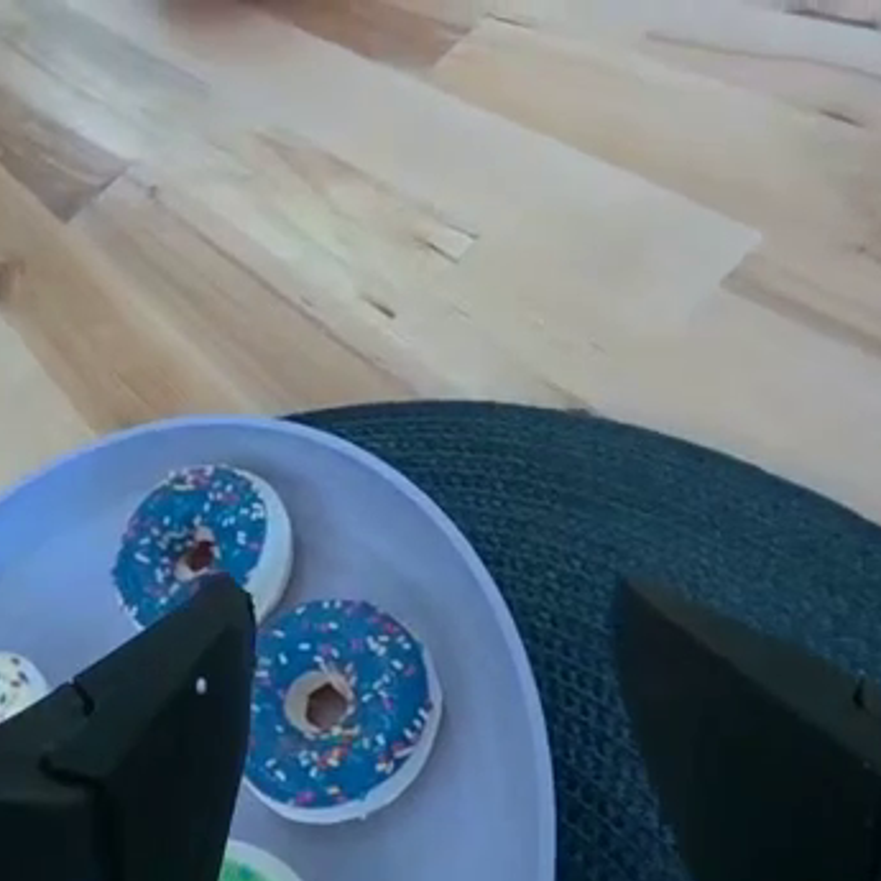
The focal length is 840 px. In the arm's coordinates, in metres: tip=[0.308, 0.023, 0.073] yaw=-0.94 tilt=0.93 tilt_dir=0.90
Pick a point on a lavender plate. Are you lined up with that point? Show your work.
Lavender plate: pixel (450, 856)
Spot straight below the gripper: (516, 709)
Gap right in the image ≈ -0.016 m
Gap up in the image ≈ -0.024 m
Image right, in the arm's axes = (cos(yaw), sin(yaw)) = (cos(-0.94), sin(-0.94)) = (0.590, -0.808)
Image up, in the arm's axes = (-sin(yaw), cos(yaw)) = (0.808, 0.590)
Move = gap right · image right + gap up · image up = -0.016 · (0.590, -0.808) + (-0.024) · (0.808, 0.590) = (-0.029, -0.001) m
Goal = tip + move = (0.308, 0.023) + (-0.029, -0.001) = (0.279, 0.022) m
Length of the move = √((-0.029)² + (-0.001)²) = 0.029 m
Lined up (within 0.02 m)? 0.029 ≥ 0.02, so no
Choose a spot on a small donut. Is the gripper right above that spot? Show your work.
Small donut: pixel (208, 524)
Spot straight below the gripper: (516, 709)
Gap right in the image ≈ -0.073 m
Gap up in the image ≈ 0.054 m
Image right, in the arm's axes = (cos(yaw), sin(yaw)) = (cos(-0.94), sin(-0.94)) = (0.590, -0.808)
Image up, in the arm's axes = (-sin(yaw), cos(yaw)) = (0.808, 0.590)
Move = gap right · image right + gap up · image up = -0.073 · (0.590, -0.808) + 0.054 · (0.808, 0.590) = (0.001, 0.091) m
Goal = tip + move = (0.308, 0.023) + (0.001, 0.091) = (0.309, 0.114) m
Length of the move = √(0.001² + 0.091²) = 0.091 m
Lined up (within 0.02 m)? 0.091 ≥ 0.02, so no
